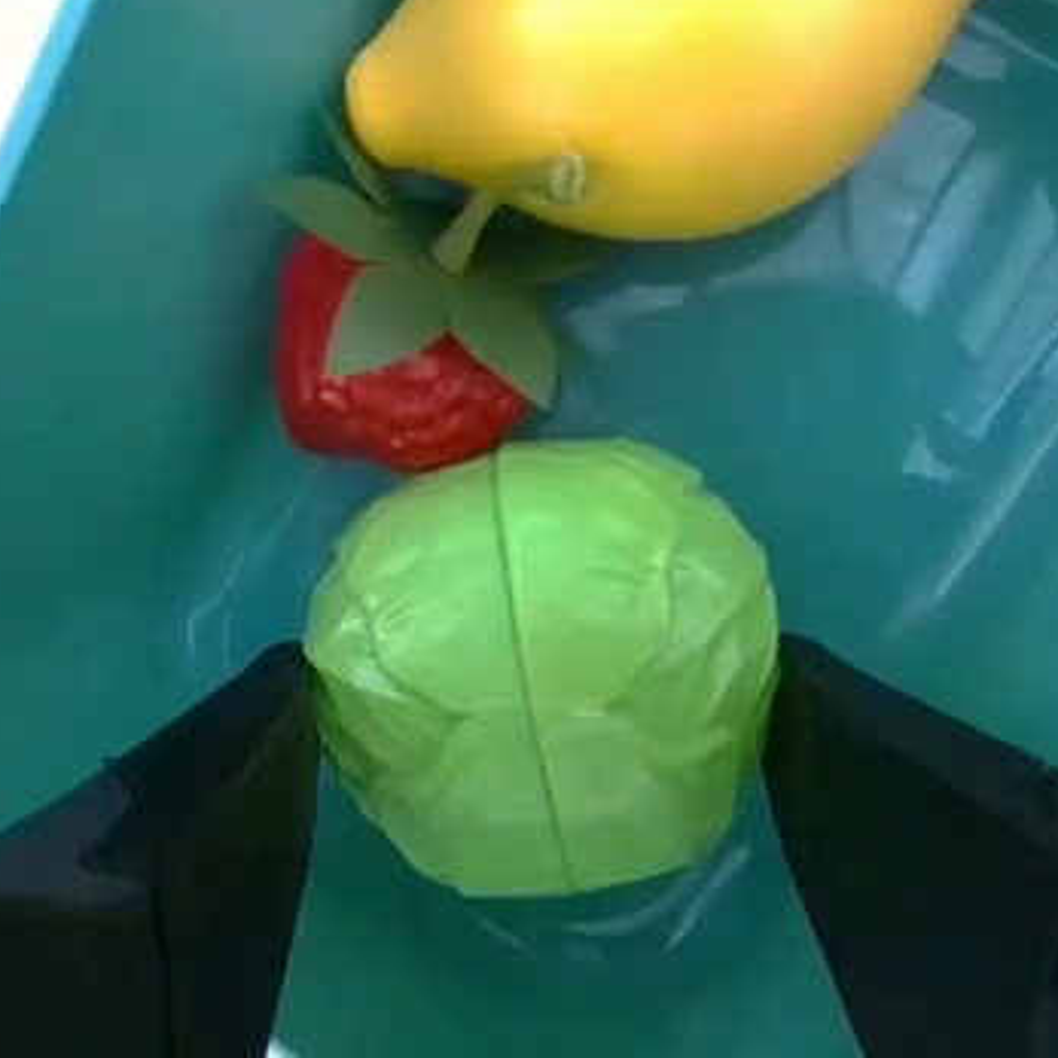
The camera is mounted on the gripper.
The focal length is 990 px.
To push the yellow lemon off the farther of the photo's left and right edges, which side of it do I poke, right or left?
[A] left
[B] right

B

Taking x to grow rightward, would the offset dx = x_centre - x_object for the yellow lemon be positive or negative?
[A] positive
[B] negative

B

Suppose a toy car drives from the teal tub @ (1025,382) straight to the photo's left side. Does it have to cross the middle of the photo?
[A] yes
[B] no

A

